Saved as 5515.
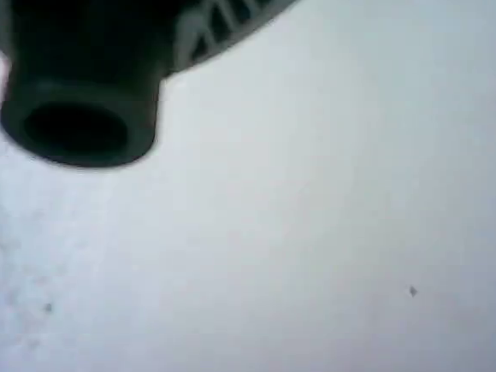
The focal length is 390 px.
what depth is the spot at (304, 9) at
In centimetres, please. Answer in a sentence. Its depth is about 23.9 cm.
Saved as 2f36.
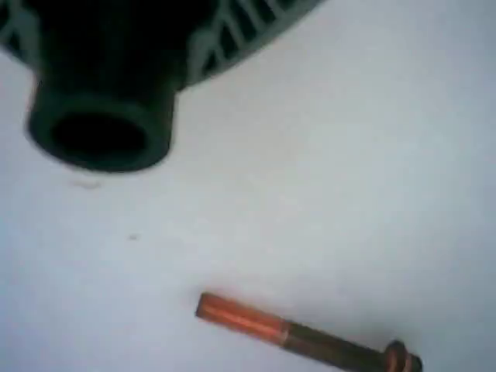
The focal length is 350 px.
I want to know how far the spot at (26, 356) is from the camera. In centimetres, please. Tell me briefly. Roughly 18.1 cm.
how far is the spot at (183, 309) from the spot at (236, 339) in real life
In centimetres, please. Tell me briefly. Roughly 3.3 cm in a straight line.
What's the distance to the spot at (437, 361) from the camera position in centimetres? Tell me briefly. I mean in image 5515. About 27.7 cm.
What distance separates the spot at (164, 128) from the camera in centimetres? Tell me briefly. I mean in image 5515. 25.4 cm or so.
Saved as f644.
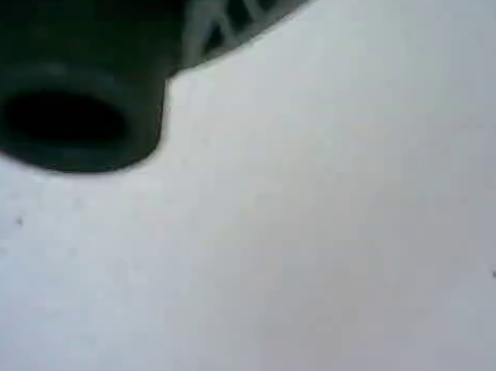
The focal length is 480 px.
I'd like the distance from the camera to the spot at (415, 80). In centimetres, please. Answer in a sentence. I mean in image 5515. It's 24.5 cm away.
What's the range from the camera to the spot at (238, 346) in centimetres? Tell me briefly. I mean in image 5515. Roughly 27.9 cm from the viewpoint.
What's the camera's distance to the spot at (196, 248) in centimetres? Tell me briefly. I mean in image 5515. Roughly 26.7 cm from the viewpoint.
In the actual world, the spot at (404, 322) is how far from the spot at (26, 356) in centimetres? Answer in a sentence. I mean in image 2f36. It comes to 20.7 cm.
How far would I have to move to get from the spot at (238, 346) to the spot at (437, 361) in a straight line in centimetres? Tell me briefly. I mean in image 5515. roughly 13.8 cm
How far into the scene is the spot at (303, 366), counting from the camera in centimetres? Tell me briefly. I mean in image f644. 27.7 cm from the camera.
